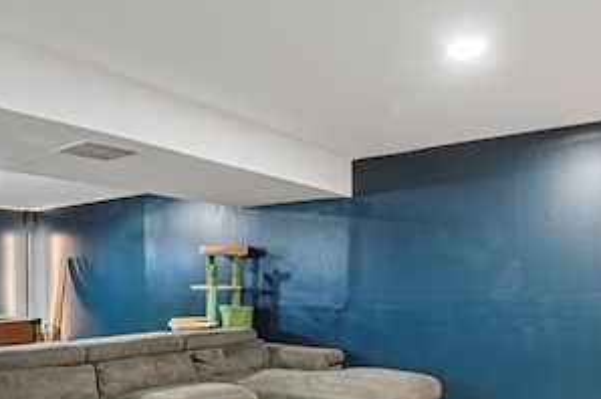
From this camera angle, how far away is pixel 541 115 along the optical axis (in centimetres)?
371

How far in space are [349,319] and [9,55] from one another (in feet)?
10.6

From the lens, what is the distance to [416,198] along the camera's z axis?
450 centimetres

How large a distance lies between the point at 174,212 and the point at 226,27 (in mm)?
3919

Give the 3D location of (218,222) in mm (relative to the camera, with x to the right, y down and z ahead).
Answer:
(-860, 267, 5731)

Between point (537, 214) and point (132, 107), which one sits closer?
point (132, 107)

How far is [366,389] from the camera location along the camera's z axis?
349 cm

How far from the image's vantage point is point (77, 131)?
288 cm

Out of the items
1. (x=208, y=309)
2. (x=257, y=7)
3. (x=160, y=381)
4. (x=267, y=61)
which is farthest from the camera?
(x=208, y=309)

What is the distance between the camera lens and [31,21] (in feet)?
7.84

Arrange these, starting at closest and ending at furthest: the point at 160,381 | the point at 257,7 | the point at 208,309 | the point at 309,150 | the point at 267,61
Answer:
the point at 257,7
the point at 267,61
the point at 160,381
the point at 309,150
the point at 208,309

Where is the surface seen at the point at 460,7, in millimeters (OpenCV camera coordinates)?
(617, -731, 2348)

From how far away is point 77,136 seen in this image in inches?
116

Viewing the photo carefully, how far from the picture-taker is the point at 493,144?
420 cm

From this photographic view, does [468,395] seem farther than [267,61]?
Yes

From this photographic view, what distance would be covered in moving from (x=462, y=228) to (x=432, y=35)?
199cm

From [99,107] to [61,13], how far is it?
0.64m

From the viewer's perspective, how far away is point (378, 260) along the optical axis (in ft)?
15.1

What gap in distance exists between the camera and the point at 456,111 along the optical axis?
3.65m

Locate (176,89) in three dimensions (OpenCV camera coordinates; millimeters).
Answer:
(-710, -597, 3217)

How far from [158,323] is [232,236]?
4.87 ft

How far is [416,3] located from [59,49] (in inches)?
63.7
